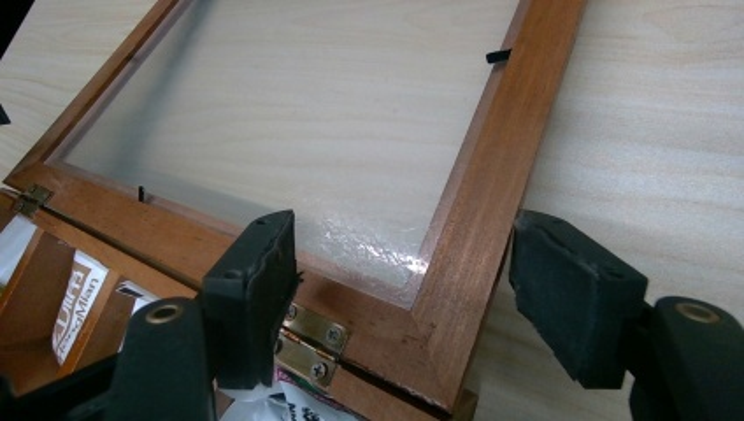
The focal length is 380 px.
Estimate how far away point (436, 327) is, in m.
0.10
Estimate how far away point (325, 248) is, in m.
0.17
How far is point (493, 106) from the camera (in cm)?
12.2
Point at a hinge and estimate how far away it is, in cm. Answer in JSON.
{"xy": [313, 337], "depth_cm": 10.4}
